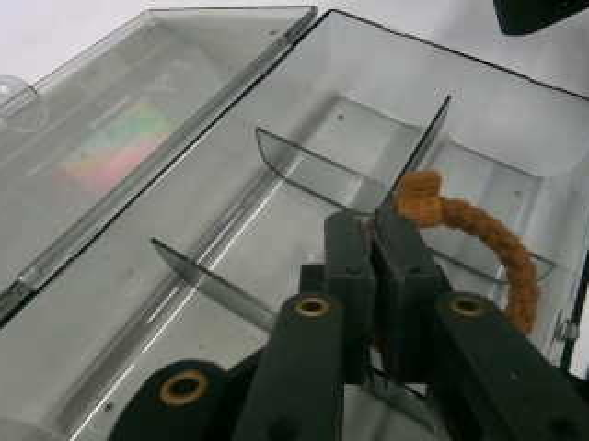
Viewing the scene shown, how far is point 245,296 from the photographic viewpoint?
0.125 metres

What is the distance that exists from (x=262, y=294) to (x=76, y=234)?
6.4cm

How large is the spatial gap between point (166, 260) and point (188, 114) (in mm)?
86

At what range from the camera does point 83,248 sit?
0.112 meters

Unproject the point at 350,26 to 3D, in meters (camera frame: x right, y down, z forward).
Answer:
(0.024, -0.082, 0.167)

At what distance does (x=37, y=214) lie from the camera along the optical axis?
171 millimetres

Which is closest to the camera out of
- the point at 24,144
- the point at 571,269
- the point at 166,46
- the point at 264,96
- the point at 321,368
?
the point at 321,368

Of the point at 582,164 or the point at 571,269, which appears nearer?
the point at 571,269

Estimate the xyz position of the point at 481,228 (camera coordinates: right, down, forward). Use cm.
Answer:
(4.7, 0.2, 9.7)

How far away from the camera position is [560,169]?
0.532 ft

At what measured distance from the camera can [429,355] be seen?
2.84 inches

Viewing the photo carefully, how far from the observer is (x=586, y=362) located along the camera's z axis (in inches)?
5.09

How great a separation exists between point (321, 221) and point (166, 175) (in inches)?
2.52

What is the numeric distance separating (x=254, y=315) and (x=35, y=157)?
128 mm

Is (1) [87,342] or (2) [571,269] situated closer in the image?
(2) [571,269]

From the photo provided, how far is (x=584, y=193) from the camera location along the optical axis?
135 mm

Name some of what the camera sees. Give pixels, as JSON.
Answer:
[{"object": "clear divided box", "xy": [523, 138]}]

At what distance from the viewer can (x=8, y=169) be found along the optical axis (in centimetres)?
18.4
